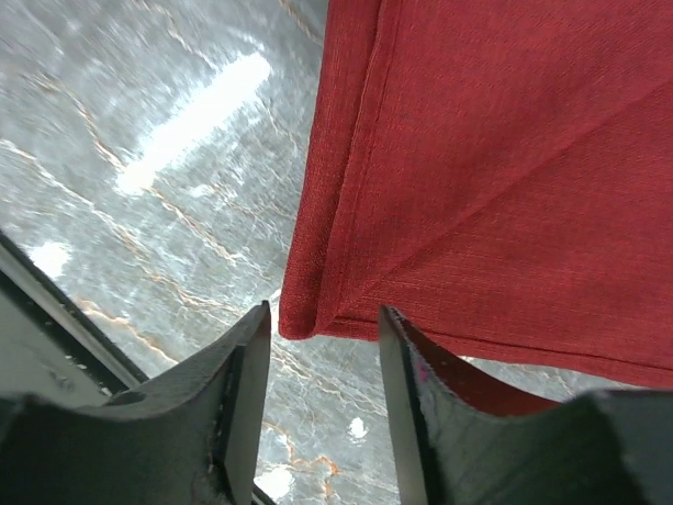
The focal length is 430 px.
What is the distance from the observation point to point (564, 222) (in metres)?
0.18

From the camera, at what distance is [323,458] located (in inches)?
8.69

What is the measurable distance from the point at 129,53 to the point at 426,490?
181 millimetres

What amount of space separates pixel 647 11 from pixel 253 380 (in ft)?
0.60

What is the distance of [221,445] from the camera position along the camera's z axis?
7.9 cm

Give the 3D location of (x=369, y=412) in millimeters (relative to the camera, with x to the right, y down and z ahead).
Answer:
(16, 79, 211)

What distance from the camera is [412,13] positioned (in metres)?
0.15

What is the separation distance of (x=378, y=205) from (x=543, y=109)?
0.237ft

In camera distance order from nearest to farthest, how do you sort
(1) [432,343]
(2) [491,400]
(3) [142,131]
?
(2) [491,400]
(1) [432,343]
(3) [142,131]

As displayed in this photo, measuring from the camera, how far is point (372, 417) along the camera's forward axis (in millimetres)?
212

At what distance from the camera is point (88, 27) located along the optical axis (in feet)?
0.54

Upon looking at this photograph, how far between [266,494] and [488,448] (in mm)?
217

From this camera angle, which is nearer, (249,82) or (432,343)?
(432,343)

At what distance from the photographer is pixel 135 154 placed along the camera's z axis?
7.04 inches

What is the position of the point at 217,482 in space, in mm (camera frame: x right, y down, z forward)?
(-22, 42, 77)

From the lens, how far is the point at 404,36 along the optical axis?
0.511 feet

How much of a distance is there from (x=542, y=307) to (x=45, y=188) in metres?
0.23

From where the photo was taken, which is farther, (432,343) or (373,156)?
(373,156)

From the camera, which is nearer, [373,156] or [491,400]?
[491,400]

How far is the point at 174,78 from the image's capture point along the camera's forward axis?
0.17 m

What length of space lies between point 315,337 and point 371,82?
11.3cm

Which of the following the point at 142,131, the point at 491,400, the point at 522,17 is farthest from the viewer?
the point at 142,131

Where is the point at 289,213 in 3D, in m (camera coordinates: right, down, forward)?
(-0.020, -0.017, 0.184)
